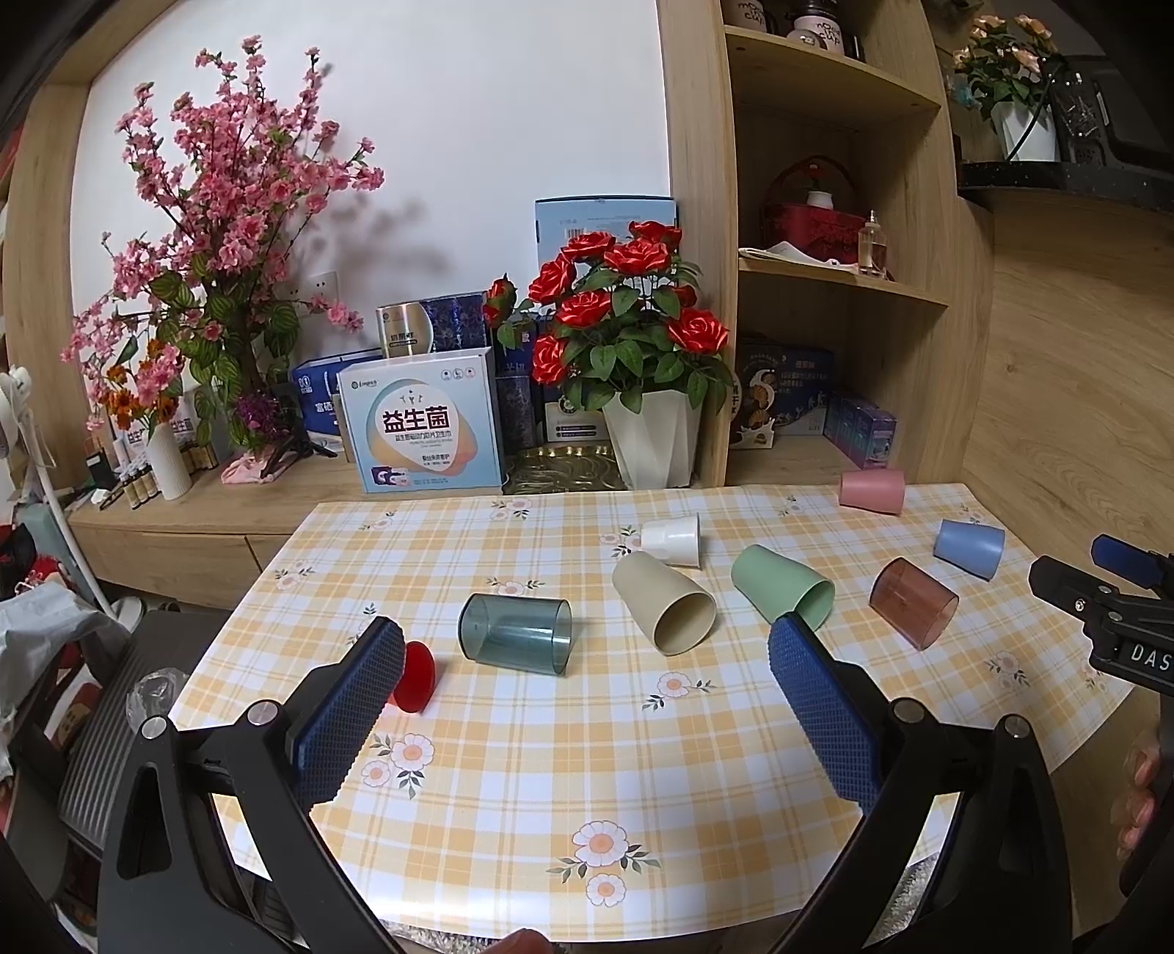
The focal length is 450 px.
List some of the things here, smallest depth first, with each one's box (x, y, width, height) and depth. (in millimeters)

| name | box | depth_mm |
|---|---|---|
| red cup | [390, 641, 46, 72] | 353 |
| red cup | [869, 558, 90, 93] | 368 |
| teal transparent cup | [458, 594, 117, 82] | 371 |
| green cup | [732, 545, 102, 85] | 412 |
| beige cup | [612, 551, 104, 105] | 447 |
| white cup | [641, 514, 59, 54] | 504 |
| red rose plant | [485, 222, 247, 191] | 561 |
| pink cup | [839, 469, 66, 46] | 593 |
| white flower pot | [603, 390, 98, 100] | 685 |

